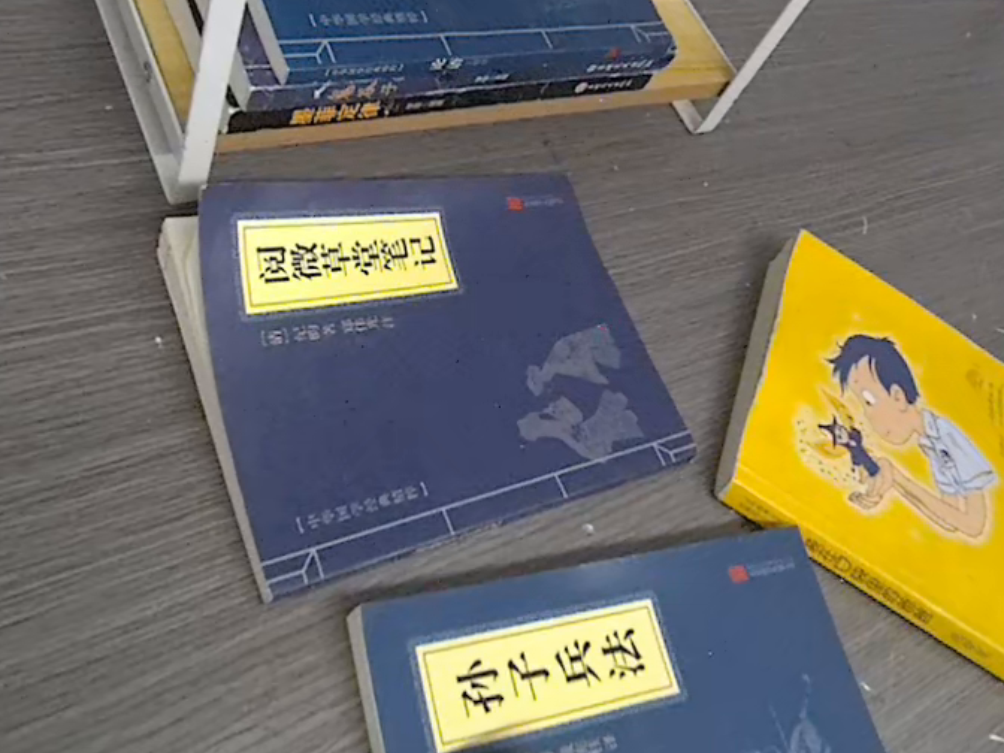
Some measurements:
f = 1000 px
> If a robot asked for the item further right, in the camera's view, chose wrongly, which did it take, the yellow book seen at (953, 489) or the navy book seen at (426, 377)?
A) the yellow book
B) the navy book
B
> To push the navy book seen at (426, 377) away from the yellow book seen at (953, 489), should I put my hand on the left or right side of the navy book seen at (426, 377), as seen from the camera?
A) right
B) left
A
